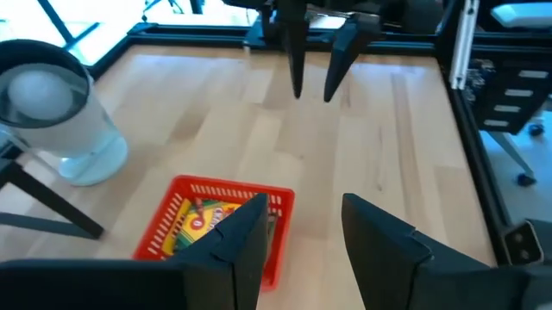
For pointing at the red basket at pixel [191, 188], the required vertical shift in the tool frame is down.
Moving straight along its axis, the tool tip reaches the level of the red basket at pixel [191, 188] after 22.1 cm.
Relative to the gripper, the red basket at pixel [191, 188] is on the left.
